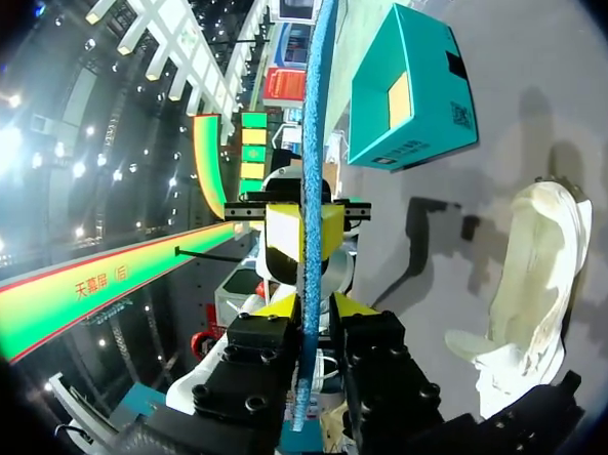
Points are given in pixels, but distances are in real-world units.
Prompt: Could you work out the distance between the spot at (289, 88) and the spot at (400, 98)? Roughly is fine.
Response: 718 cm

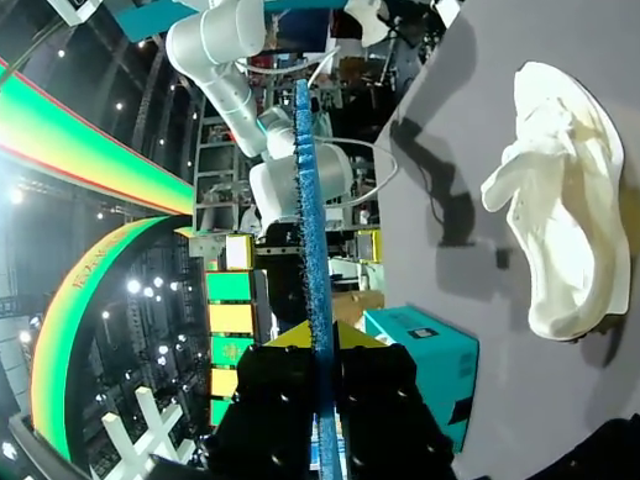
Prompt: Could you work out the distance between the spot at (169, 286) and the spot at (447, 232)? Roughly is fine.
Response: 676 cm

